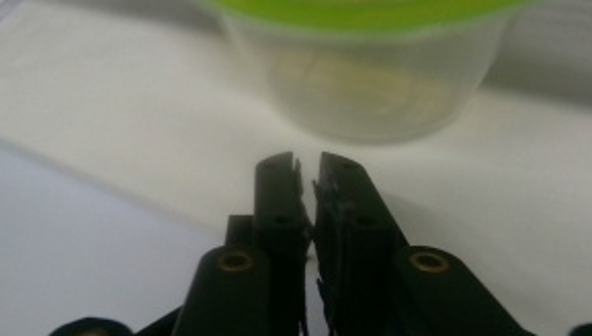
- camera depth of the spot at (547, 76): 15.1 cm
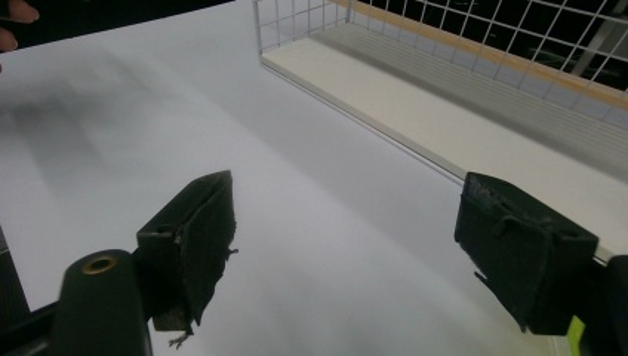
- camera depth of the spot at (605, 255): 20.1 cm
